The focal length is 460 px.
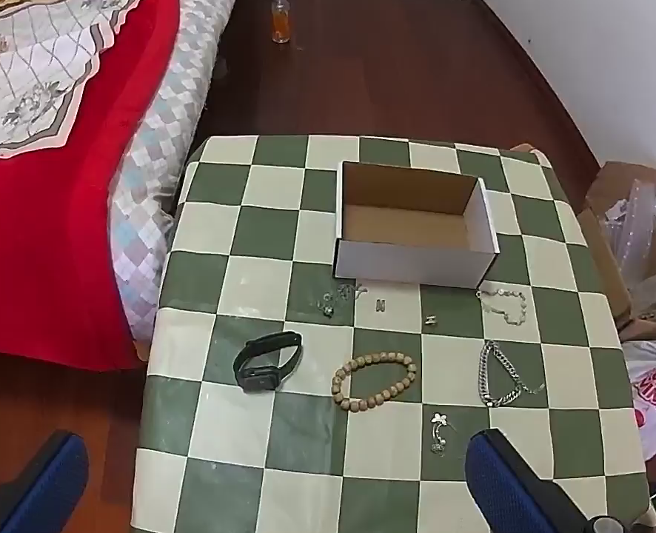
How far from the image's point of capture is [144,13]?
819 millimetres

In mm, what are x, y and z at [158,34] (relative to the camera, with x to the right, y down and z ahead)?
(-322, -469, 772)

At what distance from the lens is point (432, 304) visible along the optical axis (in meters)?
0.51

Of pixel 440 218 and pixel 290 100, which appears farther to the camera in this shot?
pixel 290 100

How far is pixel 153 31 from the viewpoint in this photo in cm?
77.6

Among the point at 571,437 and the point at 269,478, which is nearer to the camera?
the point at 269,478

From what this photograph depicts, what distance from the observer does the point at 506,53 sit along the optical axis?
1818 mm

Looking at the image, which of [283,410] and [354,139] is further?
[354,139]

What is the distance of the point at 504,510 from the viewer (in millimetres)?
87

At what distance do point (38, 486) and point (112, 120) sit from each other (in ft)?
2.13

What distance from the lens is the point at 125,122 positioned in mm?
605

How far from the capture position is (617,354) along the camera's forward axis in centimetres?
49.2

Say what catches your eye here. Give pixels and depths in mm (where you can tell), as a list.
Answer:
- heavy silver chain (501,376)
- small flower pendant (438,431): 426 mm
- checked worktop (200,508): 367 mm
- black wristband (268,361): 458 mm
- wooden bead bracelet (374,382)

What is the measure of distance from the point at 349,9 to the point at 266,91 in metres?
0.86

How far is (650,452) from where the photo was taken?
30.54 inches

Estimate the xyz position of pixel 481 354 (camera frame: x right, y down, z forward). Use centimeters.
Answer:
(17.2, 9.4, 47.7)

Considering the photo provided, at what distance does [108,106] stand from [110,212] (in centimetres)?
21.6

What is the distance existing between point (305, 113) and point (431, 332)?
1092mm
